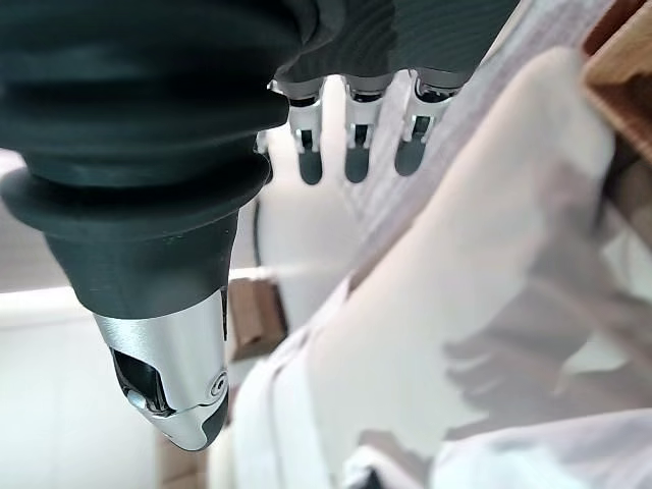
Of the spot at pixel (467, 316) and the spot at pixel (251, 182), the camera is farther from the spot at pixel (467, 316).
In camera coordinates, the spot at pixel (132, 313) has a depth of 7.7 centimeters.
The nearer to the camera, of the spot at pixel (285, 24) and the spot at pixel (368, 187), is the spot at pixel (285, 24).
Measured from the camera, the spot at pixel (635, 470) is 29.5 centimeters away.
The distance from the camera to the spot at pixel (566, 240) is 37.7 centimeters.
